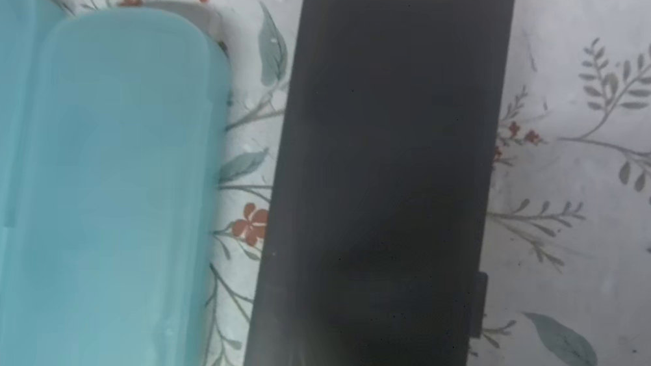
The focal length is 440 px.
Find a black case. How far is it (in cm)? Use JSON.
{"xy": [367, 308], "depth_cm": 13.9}
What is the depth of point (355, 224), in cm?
14.2
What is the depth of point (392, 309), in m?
0.138
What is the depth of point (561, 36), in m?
0.157
